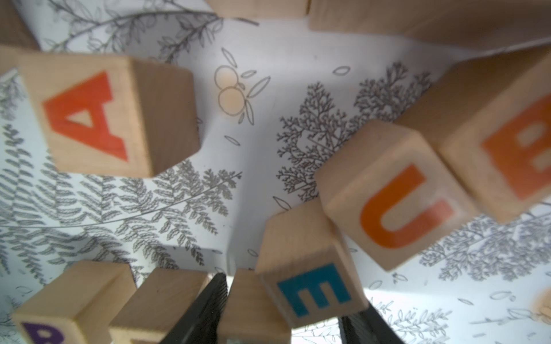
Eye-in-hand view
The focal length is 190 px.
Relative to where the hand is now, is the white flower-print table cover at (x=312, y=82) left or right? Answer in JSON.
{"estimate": "right"}
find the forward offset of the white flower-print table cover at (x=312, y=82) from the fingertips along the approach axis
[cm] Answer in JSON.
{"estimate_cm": 1.3}
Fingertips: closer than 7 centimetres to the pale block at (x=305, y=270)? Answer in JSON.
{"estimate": true}
